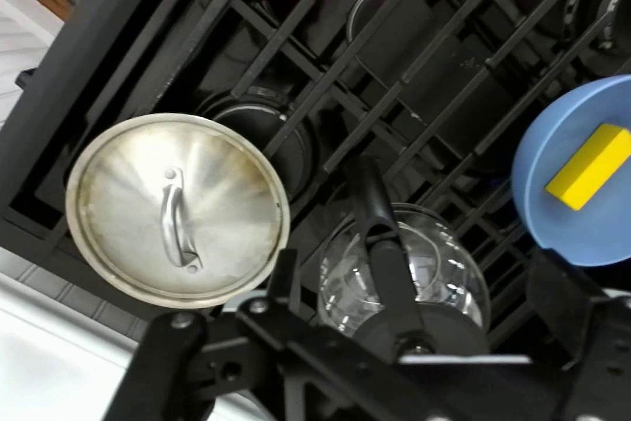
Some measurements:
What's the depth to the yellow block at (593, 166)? About 0.396 metres from the camera.
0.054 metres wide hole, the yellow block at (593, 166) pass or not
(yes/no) Yes
